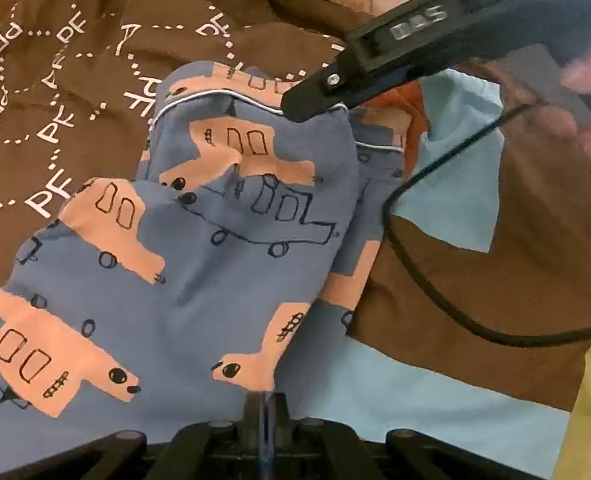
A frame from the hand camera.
Operator: So which is further, the spot at pixel (210, 298) or the spot at pixel (496, 240)?
Robot: The farther one is the spot at pixel (496, 240).
Operator: What depth does the camera see the spot at pixel (45, 356) at?
Robot: 17.0 cm from the camera.
Operator: How far back from the spot at pixel (191, 407) is the spot at pixel (147, 127) along the optical axis?
Robot: The spot at pixel (147, 127) sits 10.4 cm further back.
